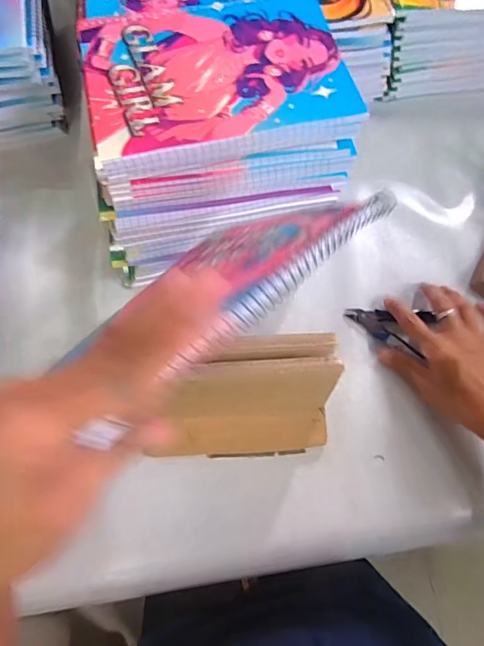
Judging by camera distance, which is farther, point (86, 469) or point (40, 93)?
point (40, 93)

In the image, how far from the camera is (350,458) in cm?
40.2

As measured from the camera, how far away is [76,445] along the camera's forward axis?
0.159 m

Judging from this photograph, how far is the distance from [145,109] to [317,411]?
28.5cm

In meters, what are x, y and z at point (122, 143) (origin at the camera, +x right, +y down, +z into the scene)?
(-0.083, -0.125, 0.321)

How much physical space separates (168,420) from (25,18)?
43.9 centimetres

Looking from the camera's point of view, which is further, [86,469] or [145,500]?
[145,500]

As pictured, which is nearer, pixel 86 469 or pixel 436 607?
pixel 86 469

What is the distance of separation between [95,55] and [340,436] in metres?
0.377

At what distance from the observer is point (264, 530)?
0.376m

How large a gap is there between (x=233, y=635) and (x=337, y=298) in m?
0.339

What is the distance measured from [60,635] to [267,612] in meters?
0.909

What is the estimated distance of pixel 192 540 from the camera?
1.237 ft

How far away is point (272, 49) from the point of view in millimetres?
361

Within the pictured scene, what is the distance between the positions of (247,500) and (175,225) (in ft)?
0.803

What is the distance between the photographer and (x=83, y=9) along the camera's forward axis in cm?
48.1

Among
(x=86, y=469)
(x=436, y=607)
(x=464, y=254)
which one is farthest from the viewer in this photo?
(x=436, y=607)

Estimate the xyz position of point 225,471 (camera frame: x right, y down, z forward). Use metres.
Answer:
(-0.014, 0.132, 0.392)

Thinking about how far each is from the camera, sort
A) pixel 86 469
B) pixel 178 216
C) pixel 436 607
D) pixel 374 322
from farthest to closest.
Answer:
pixel 436 607
pixel 374 322
pixel 178 216
pixel 86 469

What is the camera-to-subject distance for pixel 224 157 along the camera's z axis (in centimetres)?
33.9

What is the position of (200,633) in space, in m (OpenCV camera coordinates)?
(-0.039, 0.300, 0.424)

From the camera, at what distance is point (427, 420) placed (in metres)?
0.411

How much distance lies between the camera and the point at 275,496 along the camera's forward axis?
386 mm
